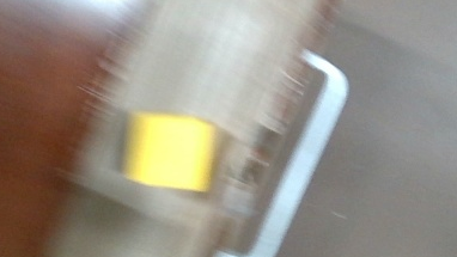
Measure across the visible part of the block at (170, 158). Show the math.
Real span ≈ 5.5 cm
Endpoints: (166, 188), (176, 115)
Apparent span = √((176 − 166)² + (188 − 115)²) = 74 px
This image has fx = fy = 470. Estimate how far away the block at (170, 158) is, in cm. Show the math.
Depth = focal length × real span / apparent span = 470 × 5.5 / 74 = 34.9 cm
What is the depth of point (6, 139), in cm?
29.7
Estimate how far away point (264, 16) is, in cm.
36.3
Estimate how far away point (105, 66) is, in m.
0.290
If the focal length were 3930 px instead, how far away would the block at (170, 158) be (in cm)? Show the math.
Depth = focal length × real span / apparent span = 3930 × 5.5 / 74 = 292.1 cm
